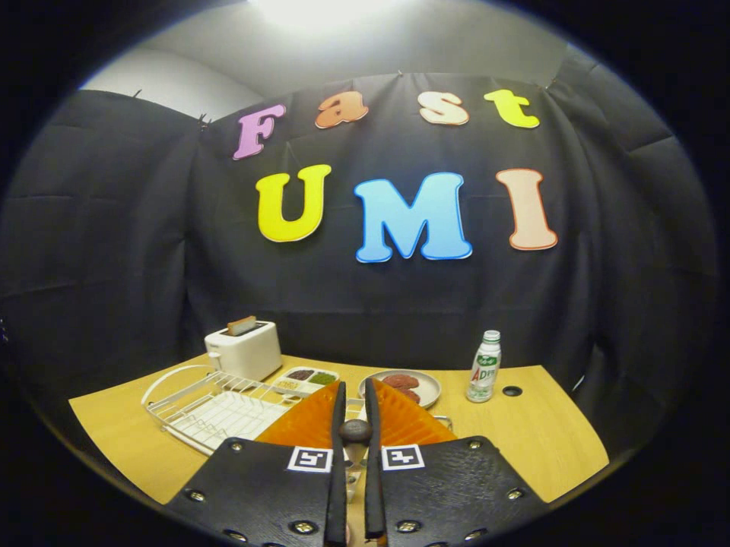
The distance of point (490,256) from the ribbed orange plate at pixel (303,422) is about 70.3 cm.
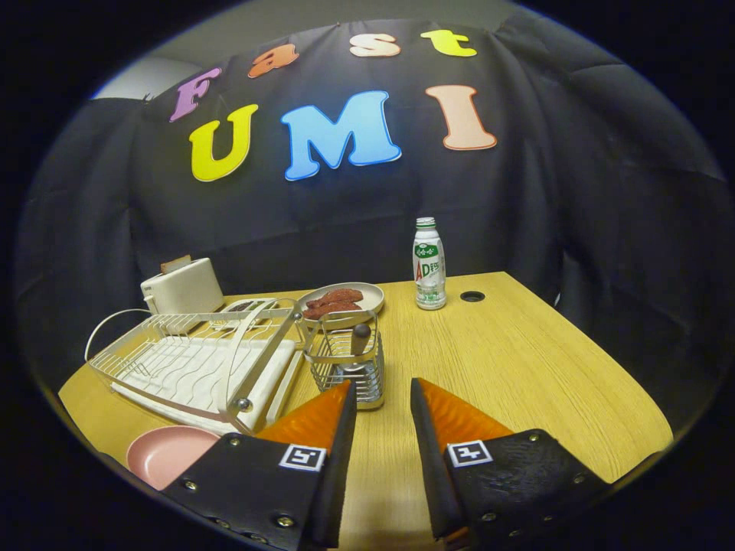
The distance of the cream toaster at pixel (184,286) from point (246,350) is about 28.4 cm.
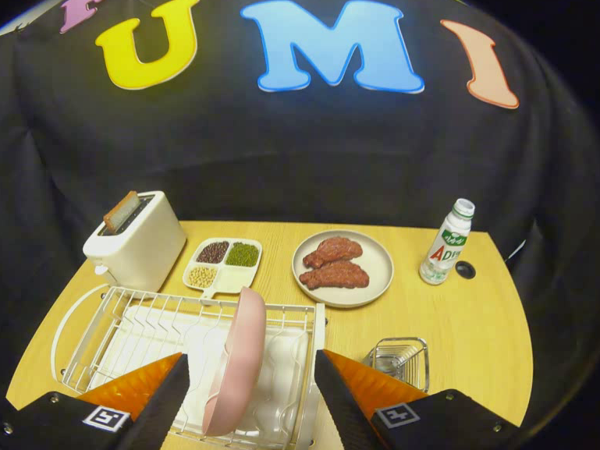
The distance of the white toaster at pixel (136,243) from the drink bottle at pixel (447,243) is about 55.2 cm.
